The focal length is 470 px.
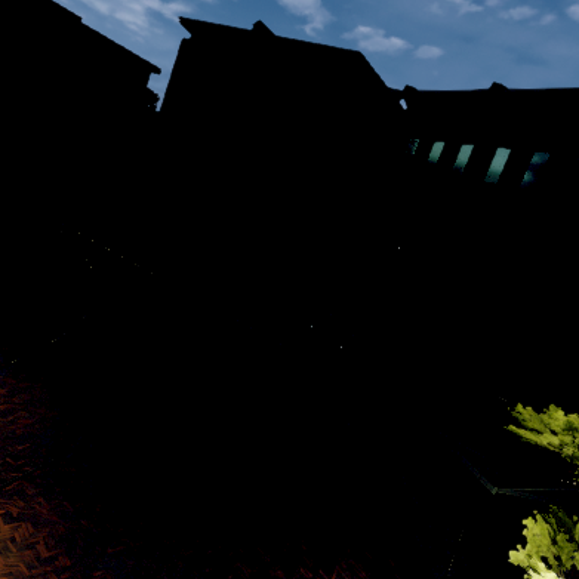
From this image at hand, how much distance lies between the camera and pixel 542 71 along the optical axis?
76.9 metres

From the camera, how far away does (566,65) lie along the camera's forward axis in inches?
2945

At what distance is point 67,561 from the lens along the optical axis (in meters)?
9.12

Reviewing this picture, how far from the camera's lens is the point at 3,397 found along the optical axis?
43.2 feet

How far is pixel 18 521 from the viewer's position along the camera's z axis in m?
9.57

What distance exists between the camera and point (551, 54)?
7569 cm

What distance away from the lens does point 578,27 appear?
239 ft

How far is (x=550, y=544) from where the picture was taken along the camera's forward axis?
9.02 meters

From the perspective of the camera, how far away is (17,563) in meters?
8.73
